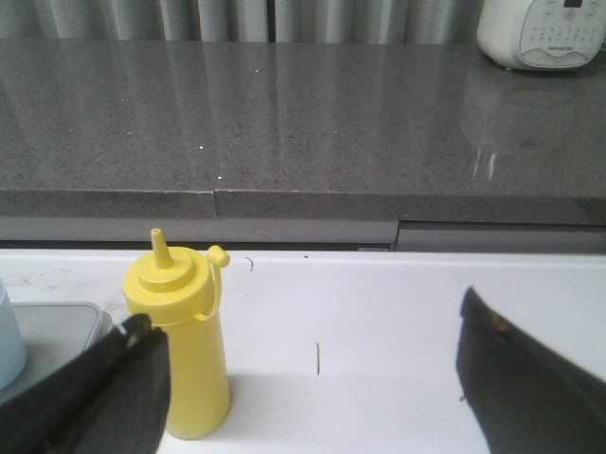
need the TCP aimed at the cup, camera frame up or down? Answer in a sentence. In the gripper's camera frame, the direction toward the cup is down.
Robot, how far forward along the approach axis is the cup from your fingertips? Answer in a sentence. Ignoring sideways offset, the cup is ahead of the fingertips along the tool axis by 21.9 centimeters.
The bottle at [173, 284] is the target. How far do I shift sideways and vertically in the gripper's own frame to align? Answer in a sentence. The sideways and vertical offset from the gripper's axis to the bottle at [173, 284] is 8.8 centimeters left and 7.9 centimeters down.
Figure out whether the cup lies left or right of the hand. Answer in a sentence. Compared with the jaws, the cup is off to the left.
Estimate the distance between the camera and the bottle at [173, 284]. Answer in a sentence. Looking through the camera, the bottle at [173, 284] is about 30.7 centimeters away.
